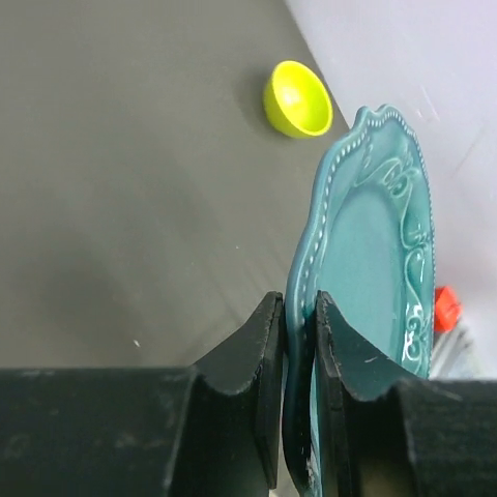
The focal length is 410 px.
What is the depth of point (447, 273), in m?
0.796
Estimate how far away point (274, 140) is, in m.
0.602
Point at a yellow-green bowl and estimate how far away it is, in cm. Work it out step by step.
Location: (296, 98)
Opposite edges: (298, 62), (298, 137)
Apparent span = 137 − 62 = 75 px
Physical span ≈ 11.1 cm
Depth = focal length × physical span ÷ apparent span = 410 × 11.1 ÷ 75 = 60.7 cm
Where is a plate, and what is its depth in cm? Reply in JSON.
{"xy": [366, 247], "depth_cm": 21.0}
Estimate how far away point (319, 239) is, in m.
0.130
